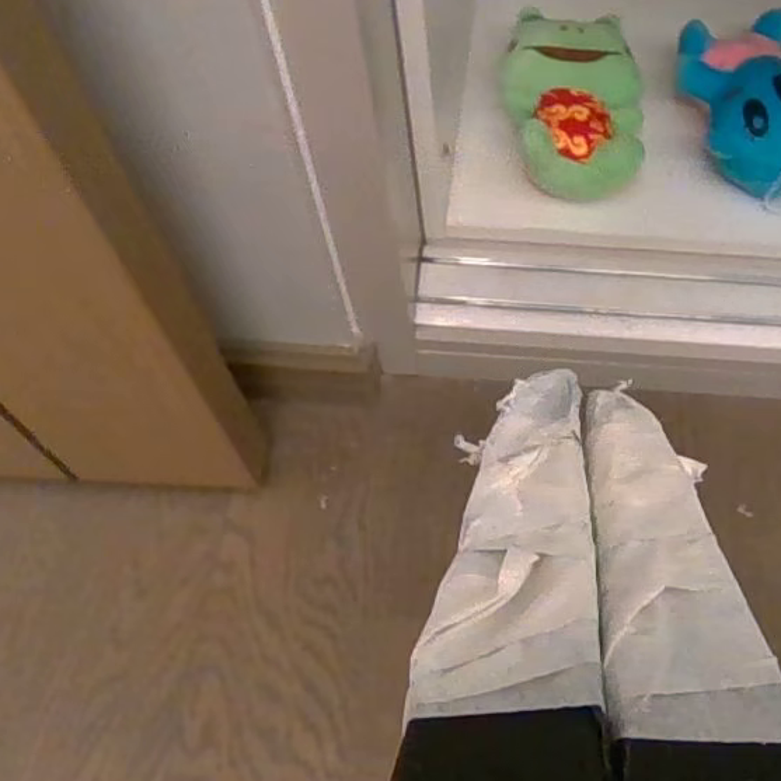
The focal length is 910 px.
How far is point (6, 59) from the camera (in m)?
0.359
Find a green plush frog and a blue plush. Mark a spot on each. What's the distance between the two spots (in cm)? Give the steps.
Green plush frog: pixel (569, 77), depth ≈ 76.9 cm
Blue plush: pixel (774, 136), depth ≈ 73.4 cm
Gap across the image ≈ 17.4 cm
Depth gap = 76.9 - 73.4 = 3.5 cm
Distance = √(gap across the image² + depth gap²) = √(17.4² + 3.5²) = 17.7 cm
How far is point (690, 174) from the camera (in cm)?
81.1
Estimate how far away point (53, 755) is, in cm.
68.1
